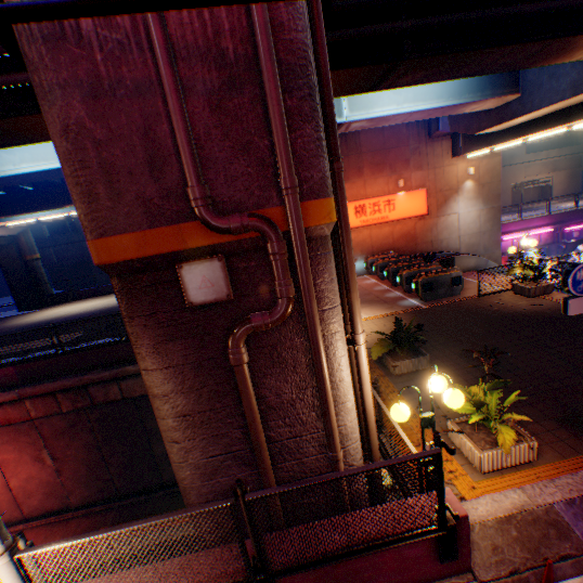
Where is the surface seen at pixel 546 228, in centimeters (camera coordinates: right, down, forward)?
(2074, -508, 2778)

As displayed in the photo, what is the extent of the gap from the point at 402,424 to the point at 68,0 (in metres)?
7.98

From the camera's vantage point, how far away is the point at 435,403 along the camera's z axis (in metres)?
7.87

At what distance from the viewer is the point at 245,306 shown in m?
4.85

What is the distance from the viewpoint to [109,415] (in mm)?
14485

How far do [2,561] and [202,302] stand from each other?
3.21m

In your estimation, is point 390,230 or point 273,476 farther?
point 390,230

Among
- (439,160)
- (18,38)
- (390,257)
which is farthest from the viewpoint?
(439,160)

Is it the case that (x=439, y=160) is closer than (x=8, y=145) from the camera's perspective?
No

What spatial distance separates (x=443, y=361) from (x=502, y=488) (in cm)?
465

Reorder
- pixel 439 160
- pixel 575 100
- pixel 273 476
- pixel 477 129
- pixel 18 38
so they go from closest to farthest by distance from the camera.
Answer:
1. pixel 18 38
2. pixel 273 476
3. pixel 575 100
4. pixel 477 129
5. pixel 439 160

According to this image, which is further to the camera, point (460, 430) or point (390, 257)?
point (390, 257)

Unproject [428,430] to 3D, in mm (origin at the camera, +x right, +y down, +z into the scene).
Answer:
(2875, 2925, 6992)

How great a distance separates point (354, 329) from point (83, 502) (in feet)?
54.3

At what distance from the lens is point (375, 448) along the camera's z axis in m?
6.07

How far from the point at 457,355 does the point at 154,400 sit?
27.6ft

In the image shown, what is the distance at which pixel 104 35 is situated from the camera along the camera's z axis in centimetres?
403

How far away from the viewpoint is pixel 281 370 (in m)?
5.10

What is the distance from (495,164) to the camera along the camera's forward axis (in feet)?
72.9

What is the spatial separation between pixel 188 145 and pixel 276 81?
123cm

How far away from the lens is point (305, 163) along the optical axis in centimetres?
452

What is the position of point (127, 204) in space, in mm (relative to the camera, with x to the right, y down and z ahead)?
(-1998, -1051, 4386)

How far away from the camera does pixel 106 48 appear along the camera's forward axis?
13.3 ft
